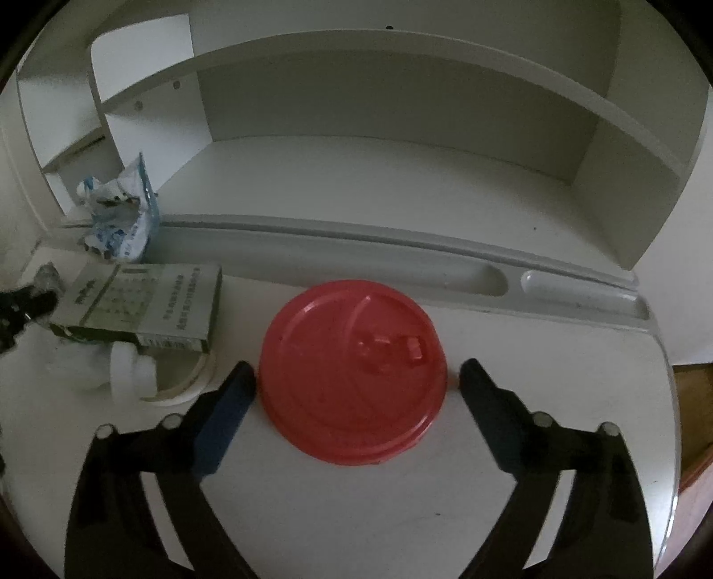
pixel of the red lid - (352, 370)
